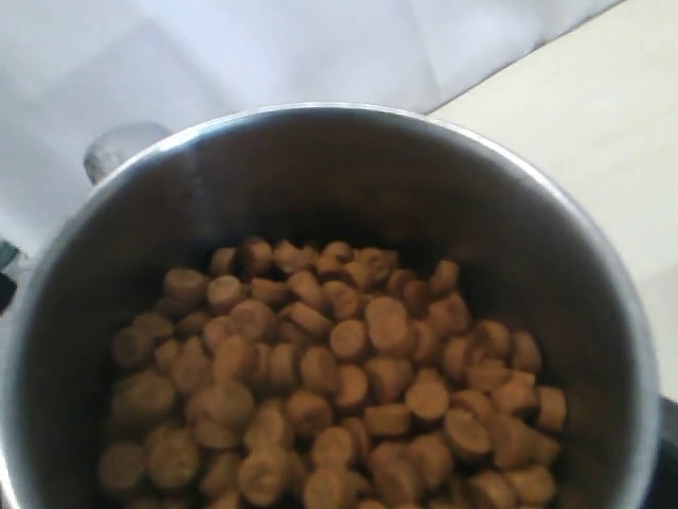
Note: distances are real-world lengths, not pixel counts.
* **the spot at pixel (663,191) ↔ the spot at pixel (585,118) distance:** 9.8 cm
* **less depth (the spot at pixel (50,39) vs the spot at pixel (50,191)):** the spot at pixel (50,39)
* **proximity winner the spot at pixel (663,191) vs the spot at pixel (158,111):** the spot at pixel (663,191)
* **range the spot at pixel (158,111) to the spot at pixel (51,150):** 9.5 cm
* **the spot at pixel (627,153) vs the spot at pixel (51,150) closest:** the spot at pixel (627,153)
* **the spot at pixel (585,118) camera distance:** 42.5 cm
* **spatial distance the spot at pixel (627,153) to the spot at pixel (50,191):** 47.6 cm
